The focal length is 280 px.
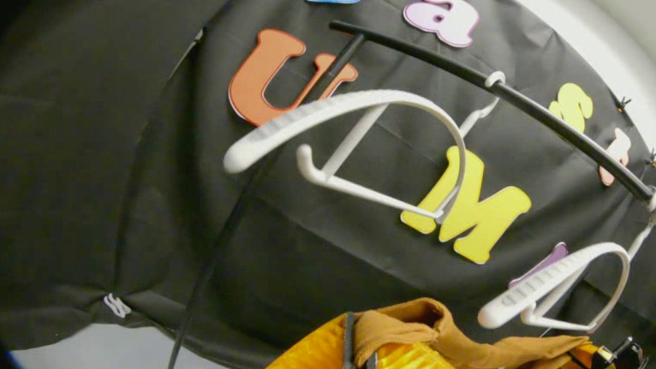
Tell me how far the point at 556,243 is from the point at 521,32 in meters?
0.76

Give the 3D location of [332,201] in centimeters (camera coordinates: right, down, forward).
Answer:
(1.1, 4.8, 67.1)

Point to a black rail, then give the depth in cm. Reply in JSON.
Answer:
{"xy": [544, 113], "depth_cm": 18.6}

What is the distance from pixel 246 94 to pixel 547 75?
2.839 ft

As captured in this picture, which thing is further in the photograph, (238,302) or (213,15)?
(238,302)

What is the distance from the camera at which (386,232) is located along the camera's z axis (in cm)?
66.9

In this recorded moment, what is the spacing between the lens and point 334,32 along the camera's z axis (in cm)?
62.9

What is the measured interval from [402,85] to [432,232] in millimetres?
433

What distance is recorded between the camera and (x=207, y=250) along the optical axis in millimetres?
756

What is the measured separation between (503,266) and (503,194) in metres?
0.25

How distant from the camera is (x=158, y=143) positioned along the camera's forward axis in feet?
2.27

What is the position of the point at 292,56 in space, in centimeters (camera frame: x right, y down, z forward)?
(-10.1, -37.6, 63.7)

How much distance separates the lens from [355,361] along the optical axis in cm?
8.2

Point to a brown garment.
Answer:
(475, 348)

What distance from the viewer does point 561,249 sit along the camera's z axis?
0.61 metres

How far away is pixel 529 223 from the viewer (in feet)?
2.03

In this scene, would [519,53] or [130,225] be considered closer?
[519,53]

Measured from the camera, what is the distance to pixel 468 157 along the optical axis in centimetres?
60.7
